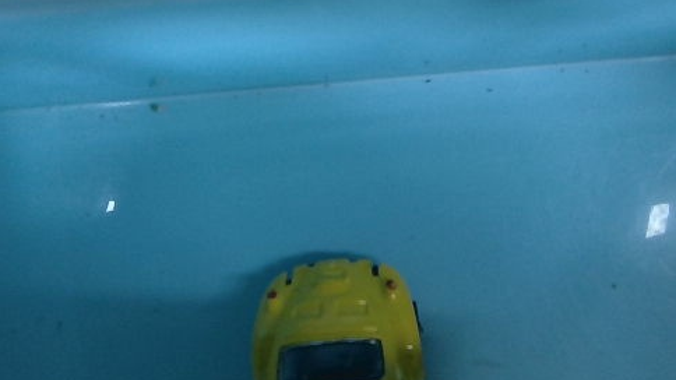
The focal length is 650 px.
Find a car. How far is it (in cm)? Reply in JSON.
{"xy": [337, 349], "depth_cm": 16.1}
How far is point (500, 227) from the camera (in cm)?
19.3
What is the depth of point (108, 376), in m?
0.20
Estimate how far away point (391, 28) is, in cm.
12.8
